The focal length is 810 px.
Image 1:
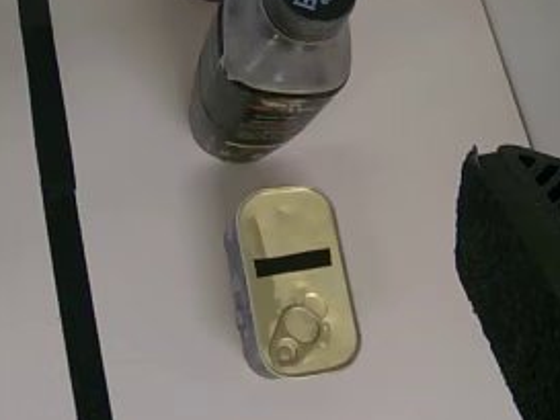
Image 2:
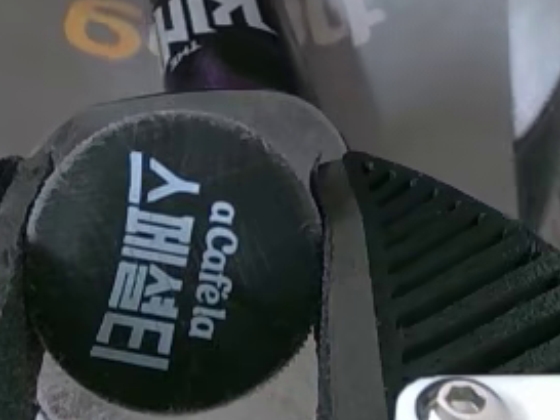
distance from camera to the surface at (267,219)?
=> Approximately 99 mm
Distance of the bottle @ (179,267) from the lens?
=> Approximately 98 mm
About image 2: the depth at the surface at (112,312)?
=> Approximately 99 mm
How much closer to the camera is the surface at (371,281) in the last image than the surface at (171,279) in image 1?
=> 375 mm
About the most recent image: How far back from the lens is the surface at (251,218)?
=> Approximately 98 mm
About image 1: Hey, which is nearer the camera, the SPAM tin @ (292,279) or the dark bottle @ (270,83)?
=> The dark bottle
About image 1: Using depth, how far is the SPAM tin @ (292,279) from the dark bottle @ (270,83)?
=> Approximately 113 mm
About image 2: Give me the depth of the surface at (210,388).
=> Approximately 101 mm
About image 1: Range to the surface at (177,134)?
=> Approximately 488 mm
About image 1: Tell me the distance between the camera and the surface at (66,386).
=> Approximately 436 mm
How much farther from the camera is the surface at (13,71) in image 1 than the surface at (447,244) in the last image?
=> 374 mm
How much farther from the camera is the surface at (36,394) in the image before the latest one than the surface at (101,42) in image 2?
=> 79 mm
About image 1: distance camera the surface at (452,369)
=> Approximately 497 mm
